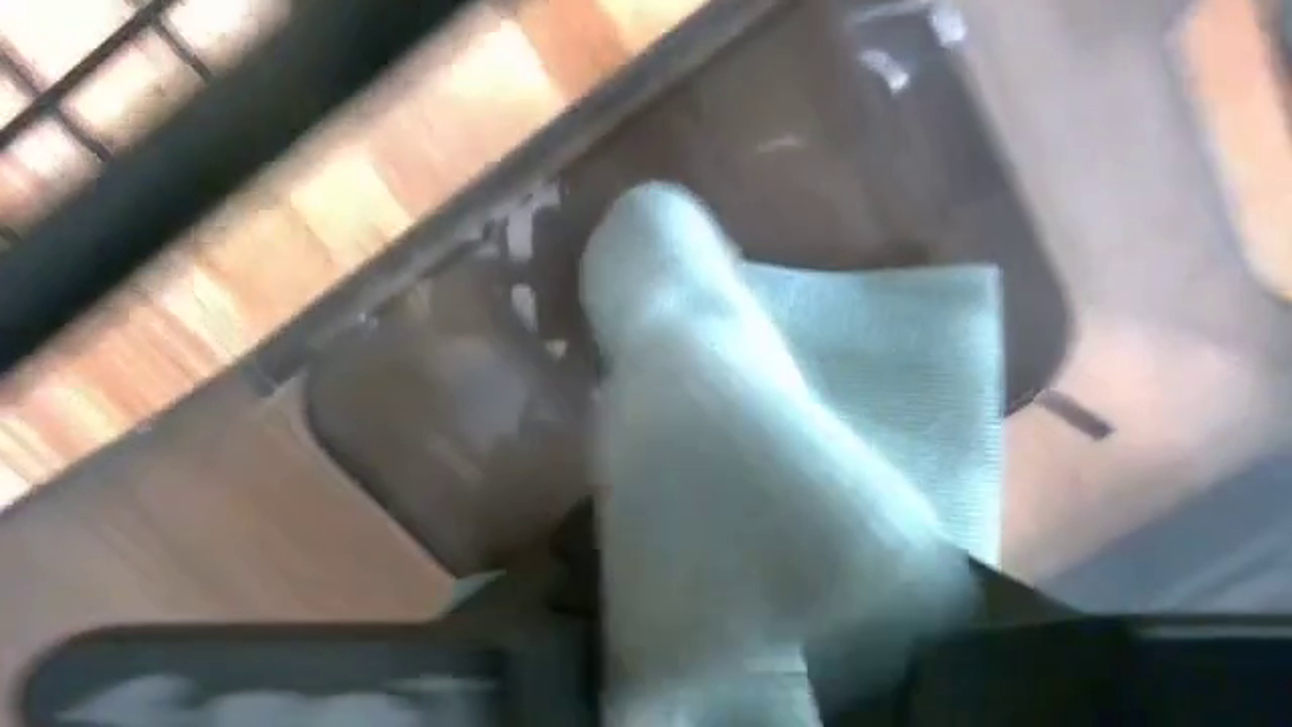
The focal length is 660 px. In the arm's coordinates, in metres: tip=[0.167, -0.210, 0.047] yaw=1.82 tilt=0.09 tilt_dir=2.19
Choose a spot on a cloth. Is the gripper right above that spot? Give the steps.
Cloth: at (778, 433)
Where the gripper would land: (724, 479)
Offset right in the image: about 0.004 m
Offset up in the image: about 0.016 m
Image right, in the arm's axes = (cos(yaw), sin(yaw)) = (cos(1.82), sin(1.82)) = (-0.247, 0.969)
Image up, in the arm's axes = (-sin(yaw), cos(yaw)) = (-0.969, -0.247)
Move = offset right * image right + offset up * image up = 0.004 * (-0.247, 0.969) + 0.016 * (-0.969, -0.247) = (-0.016, 0.000) m
Goal = tip + move = (0.167, -0.210) + (-0.016, 0.000) = (0.151, -0.210) m
Length of the move = sqrt((-0.016)^2 + 0.000^2) = 0.016 m
Lined up (within 0.02 m)? 0.016 < 0.02, so yes
